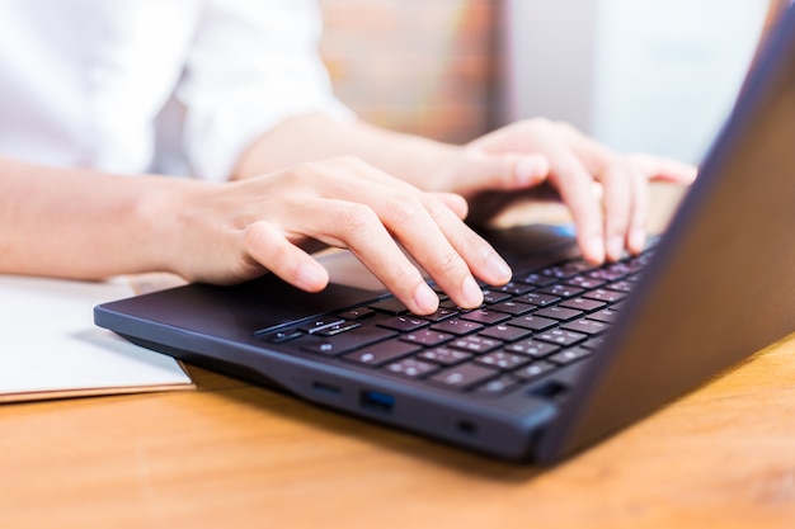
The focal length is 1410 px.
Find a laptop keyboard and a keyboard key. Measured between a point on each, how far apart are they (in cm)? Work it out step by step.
Laptop keyboard: pixel (481, 333), depth ≈ 60.2 cm
Keyboard key: pixel (382, 353), depth ≈ 57.7 cm
Offset across the image ≈ 4.3 cm
Depth offset = 60.2 - 57.7 = 2.5 cm
Distance = sqrt(offset across the image^2 + depth offset^2) = sqrt(4.3^2 + 2.5^2) = 5.0 cm
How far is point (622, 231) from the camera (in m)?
0.82
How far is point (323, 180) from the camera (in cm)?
70.9
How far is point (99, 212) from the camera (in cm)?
77.7
